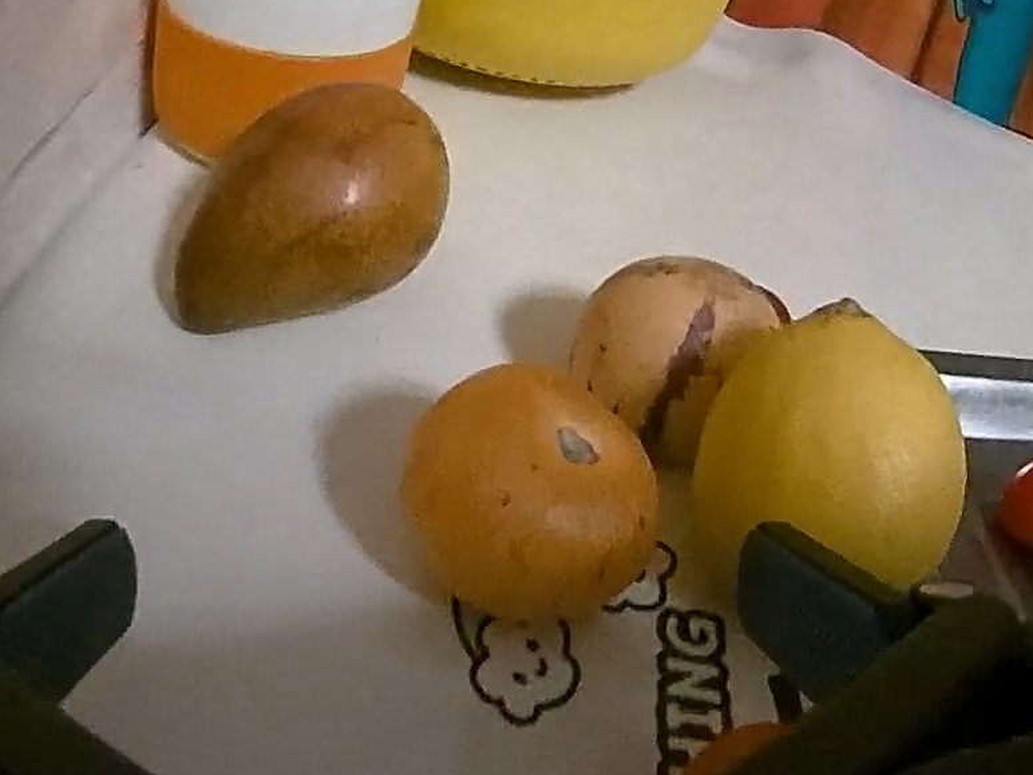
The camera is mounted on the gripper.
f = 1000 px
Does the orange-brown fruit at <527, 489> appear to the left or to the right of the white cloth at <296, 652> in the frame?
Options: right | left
right

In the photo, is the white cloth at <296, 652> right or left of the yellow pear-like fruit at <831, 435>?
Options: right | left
left

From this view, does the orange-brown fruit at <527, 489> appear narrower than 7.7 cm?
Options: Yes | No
Yes

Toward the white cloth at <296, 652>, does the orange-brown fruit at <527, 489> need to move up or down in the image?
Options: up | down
down

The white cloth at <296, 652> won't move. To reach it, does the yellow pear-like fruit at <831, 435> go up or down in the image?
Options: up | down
down

